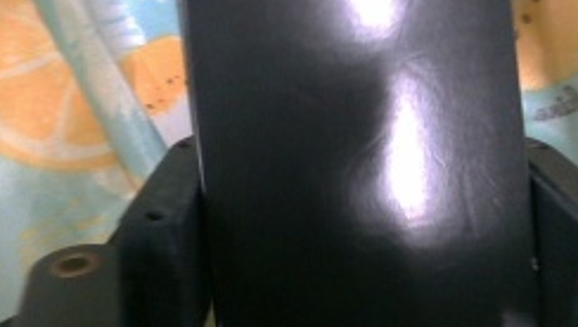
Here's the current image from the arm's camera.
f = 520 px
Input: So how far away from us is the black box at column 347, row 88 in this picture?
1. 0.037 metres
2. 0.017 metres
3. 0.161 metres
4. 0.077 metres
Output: 4
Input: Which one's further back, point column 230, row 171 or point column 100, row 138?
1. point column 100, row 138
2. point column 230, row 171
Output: 1
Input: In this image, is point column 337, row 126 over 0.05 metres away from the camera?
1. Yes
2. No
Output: 1
